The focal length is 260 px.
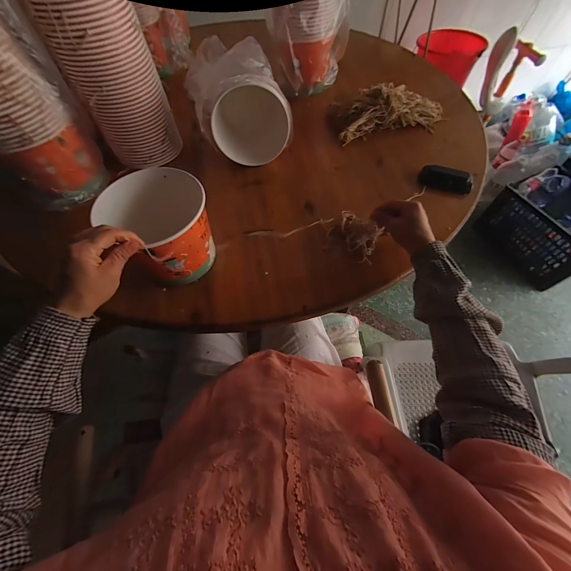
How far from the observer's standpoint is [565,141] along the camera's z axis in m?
1.336

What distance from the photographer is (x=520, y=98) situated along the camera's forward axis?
1.550m

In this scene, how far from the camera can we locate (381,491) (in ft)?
0.772

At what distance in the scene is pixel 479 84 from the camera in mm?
1369

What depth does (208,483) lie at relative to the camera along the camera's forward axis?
0.248 m

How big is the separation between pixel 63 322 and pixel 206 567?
264 millimetres

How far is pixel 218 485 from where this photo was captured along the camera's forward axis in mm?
246

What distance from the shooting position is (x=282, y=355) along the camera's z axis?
0.551 metres

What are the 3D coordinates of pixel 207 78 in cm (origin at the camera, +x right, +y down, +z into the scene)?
(-14.8, -39.1, 49.1)

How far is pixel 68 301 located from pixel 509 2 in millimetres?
2372

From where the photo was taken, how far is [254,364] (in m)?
0.508

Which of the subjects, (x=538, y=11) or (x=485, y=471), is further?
(x=538, y=11)

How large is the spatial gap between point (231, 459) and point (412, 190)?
60.0cm

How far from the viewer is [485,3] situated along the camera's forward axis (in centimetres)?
145.1

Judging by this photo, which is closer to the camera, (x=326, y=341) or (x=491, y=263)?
(x=326, y=341)

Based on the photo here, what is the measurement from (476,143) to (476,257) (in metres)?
0.926

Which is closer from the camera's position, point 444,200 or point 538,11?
point 444,200

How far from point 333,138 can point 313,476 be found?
71.7 centimetres

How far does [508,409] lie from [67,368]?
18.91 inches

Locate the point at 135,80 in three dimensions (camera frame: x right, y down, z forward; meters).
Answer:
(-0.291, -0.399, 0.504)

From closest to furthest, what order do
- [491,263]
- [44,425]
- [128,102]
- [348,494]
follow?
[348,494] < [44,425] < [128,102] < [491,263]

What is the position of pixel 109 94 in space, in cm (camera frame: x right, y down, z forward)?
(-33.2, -36.0, 49.0)

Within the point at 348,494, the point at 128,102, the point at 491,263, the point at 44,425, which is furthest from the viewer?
the point at 491,263
